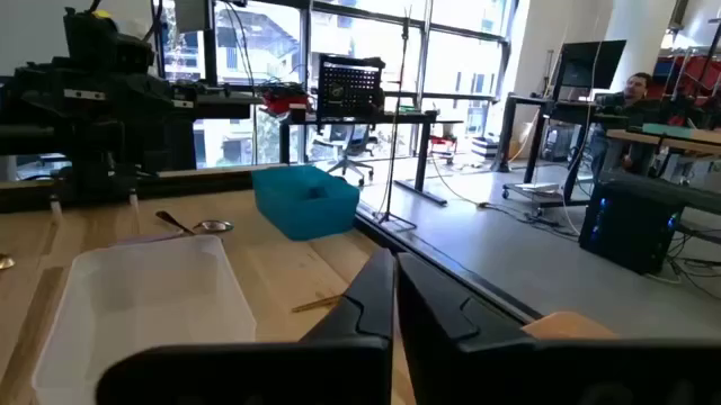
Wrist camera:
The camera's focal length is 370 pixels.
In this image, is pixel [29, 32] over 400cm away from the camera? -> no
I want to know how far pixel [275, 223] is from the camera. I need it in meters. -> 0.595m
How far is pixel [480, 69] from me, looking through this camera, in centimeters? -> 485.2cm
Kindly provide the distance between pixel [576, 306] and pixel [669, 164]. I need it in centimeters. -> 212.2cm
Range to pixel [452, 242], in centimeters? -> 264.9cm
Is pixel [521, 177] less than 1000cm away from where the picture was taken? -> yes
